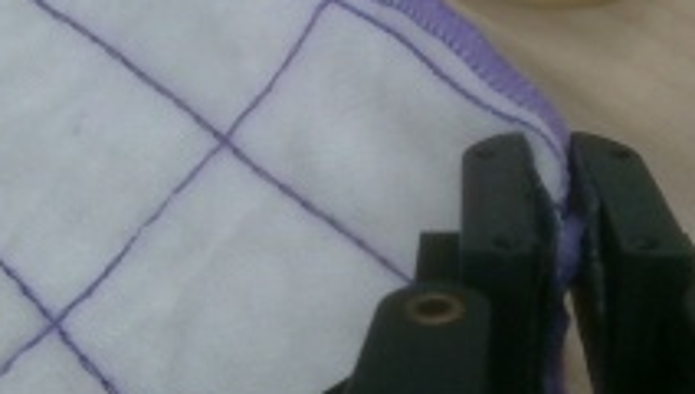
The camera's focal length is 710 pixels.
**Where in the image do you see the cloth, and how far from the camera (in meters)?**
[31, 159], 0.15 m

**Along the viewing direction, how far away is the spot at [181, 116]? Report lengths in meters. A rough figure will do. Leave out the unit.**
0.16

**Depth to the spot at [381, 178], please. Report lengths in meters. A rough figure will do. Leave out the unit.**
0.13

